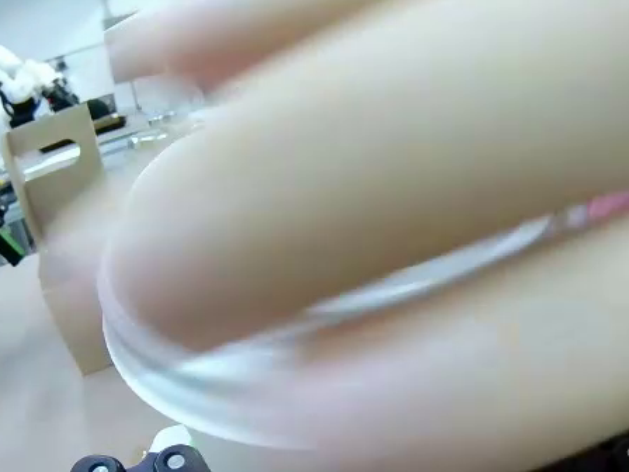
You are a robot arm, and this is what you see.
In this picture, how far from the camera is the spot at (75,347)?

I'd estimate 16.5in.

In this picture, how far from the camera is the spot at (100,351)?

I'd estimate 16.9in.

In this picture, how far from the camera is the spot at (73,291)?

I'd estimate 15.9in.

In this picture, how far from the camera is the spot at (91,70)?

I'd estimate 217.3in.

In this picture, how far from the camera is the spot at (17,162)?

I'd estimate 16.4in.

